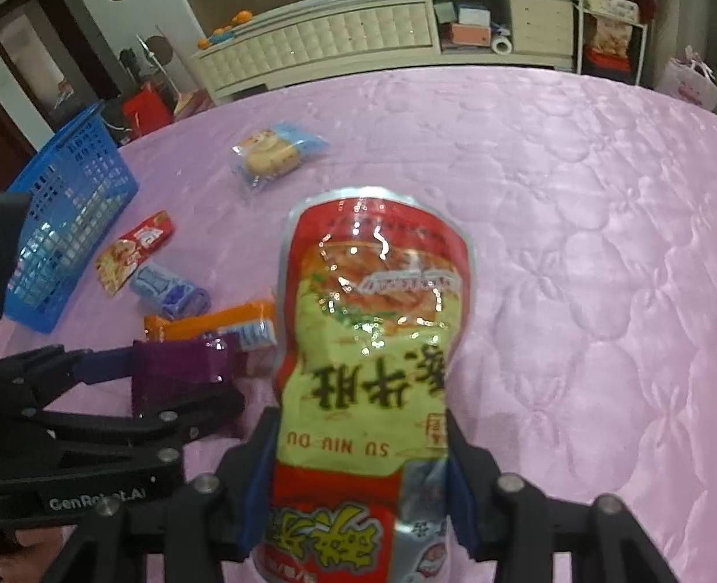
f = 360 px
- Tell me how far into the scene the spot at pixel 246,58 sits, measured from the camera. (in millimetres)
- 1331 millimetres.
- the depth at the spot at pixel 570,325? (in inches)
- 6 inches.
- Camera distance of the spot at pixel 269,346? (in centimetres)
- 18 centimetres.
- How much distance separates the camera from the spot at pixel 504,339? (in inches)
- 6 inches.
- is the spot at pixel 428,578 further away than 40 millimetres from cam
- Yes.
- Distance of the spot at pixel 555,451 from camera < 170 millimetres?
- Yes.
